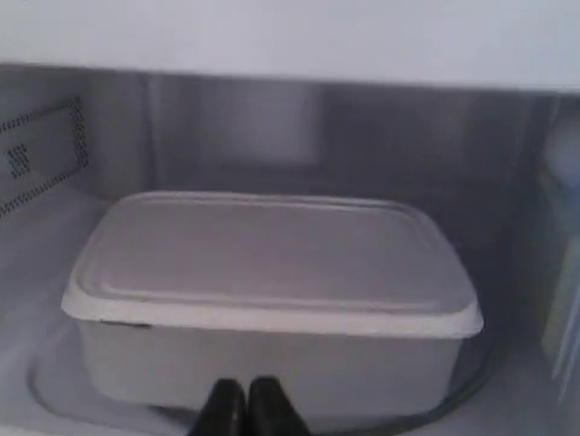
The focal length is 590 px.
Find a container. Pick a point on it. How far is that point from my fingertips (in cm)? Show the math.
Where the fingertips would meet: pixel (246, 418), depth: about 12.0 cm
Container: pixel (269, 256), depth: about 29.5 cm
Forward = object depth - fingertip depth = 29.5 - 12.0 = 17.5 cm
Right of the fingertips: about 1.1 cm
Down from the fingertips: about -3.4 cm
Total distance = sqrt(forward^2 + right^2 + down^2) = sqrt(17.5^2 + 1.1^2 + (-3.4)^2) = 17.9 cm
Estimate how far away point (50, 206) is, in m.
0.40
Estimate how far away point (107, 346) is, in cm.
26.9
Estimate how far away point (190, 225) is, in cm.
33.0
